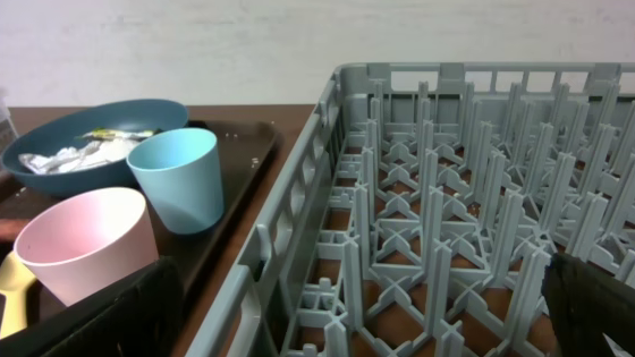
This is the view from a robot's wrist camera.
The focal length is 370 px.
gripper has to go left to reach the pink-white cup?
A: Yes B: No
A: Yes

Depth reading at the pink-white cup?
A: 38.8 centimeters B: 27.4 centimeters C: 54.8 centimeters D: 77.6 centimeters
B: 27.4 centimeters

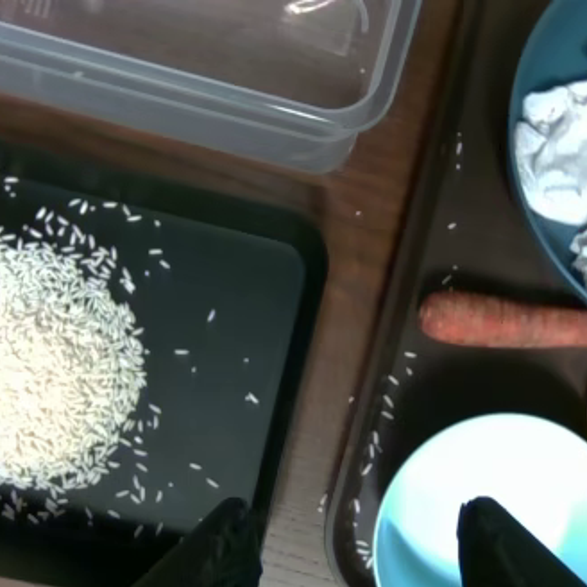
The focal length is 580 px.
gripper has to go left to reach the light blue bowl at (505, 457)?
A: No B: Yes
A: No

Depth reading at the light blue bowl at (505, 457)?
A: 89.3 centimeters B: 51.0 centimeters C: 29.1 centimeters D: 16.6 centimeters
C: 29.1 centimeters

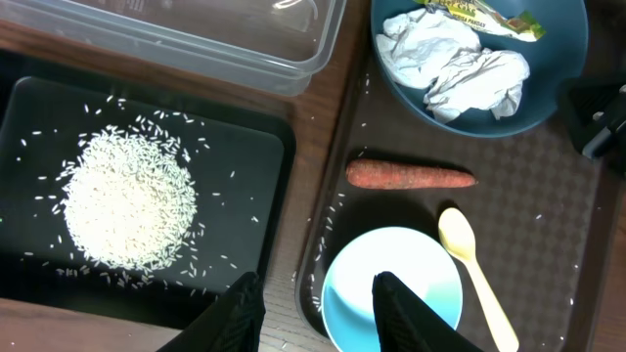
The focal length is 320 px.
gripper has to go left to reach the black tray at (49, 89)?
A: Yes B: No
A: Yes

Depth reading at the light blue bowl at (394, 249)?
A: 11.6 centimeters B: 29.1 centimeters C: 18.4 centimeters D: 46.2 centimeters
B: 29.1 centimeters

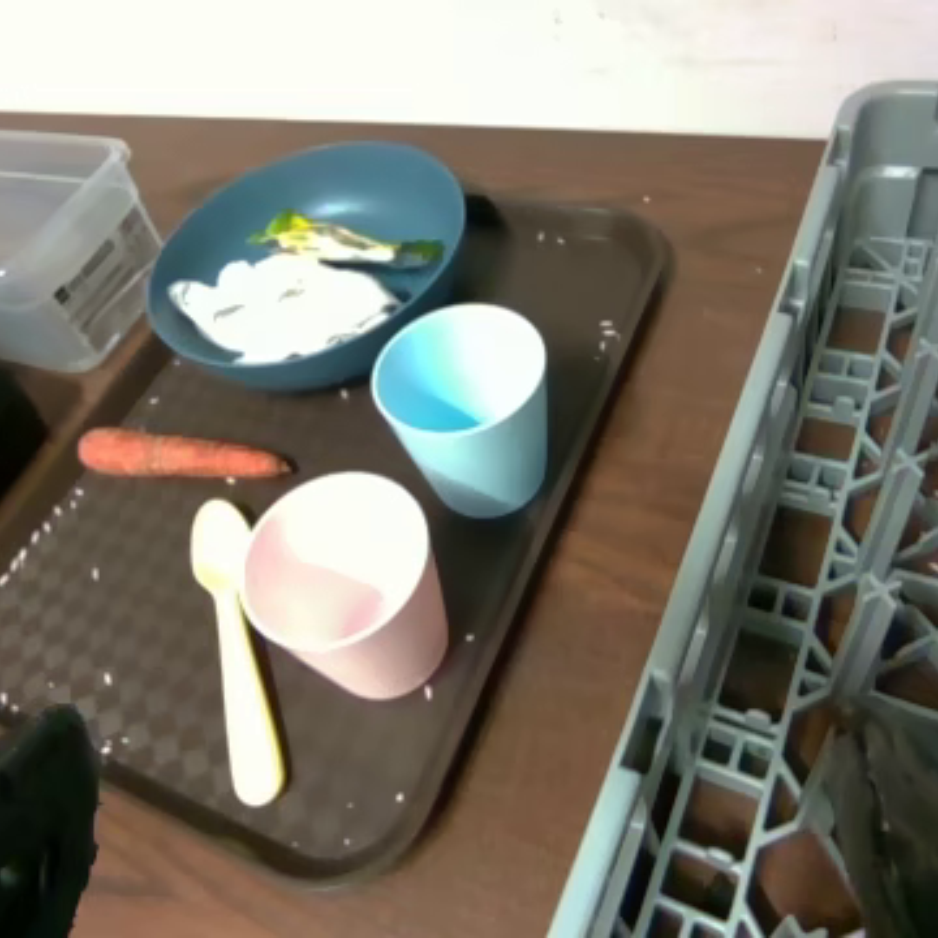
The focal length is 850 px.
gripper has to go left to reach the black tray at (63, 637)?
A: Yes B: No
A: Yes

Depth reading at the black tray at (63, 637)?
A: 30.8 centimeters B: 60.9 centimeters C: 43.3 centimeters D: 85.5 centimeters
C: 43.3 centimeters

